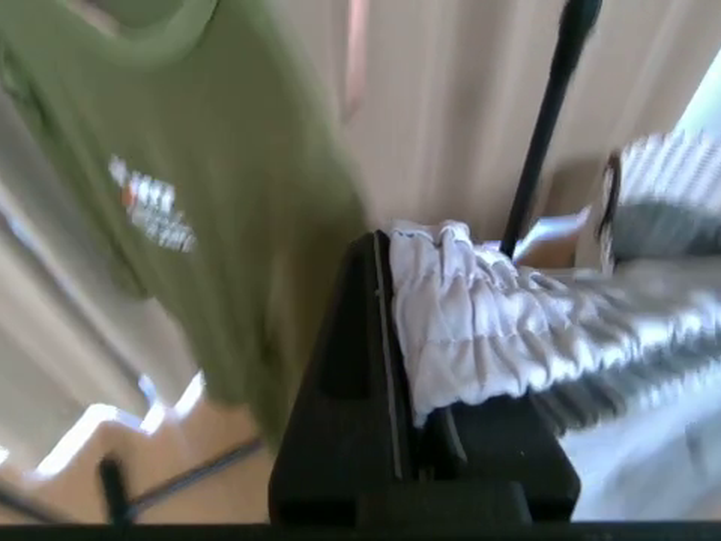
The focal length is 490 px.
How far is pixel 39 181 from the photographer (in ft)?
1.936

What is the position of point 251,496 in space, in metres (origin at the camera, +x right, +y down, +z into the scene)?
(-0.215, 0.442, 0.951)

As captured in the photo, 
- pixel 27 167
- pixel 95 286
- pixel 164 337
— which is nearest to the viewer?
pixel 27 167

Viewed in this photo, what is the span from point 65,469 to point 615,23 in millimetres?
1383

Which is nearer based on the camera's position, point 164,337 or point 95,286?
point 95,286

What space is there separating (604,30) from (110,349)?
1059 millimetres

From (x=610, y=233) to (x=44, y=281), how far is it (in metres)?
0.839

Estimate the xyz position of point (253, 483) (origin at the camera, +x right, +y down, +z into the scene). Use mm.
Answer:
(-215, 421, 965)

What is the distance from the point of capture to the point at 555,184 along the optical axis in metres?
1.177

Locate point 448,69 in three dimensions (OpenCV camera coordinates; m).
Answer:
(0.140, -0.326, 0.787)

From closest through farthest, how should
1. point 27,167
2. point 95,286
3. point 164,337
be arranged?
1. point 27,167
2. point 95,286
3. point 164,337

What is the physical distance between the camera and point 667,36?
39.27 inches

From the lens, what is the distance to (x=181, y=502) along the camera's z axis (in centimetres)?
94.1

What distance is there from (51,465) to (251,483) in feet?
1.380

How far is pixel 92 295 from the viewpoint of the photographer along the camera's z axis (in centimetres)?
73.4

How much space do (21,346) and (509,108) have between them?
97.2cm

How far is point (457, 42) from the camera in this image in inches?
29.91

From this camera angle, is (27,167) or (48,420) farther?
(48,420)

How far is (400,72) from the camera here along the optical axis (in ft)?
2.460

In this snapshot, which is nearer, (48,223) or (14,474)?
(48,223)

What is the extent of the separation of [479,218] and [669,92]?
54.1 centimetres

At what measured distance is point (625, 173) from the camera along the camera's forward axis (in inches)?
35.65

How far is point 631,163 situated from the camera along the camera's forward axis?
0.887 m
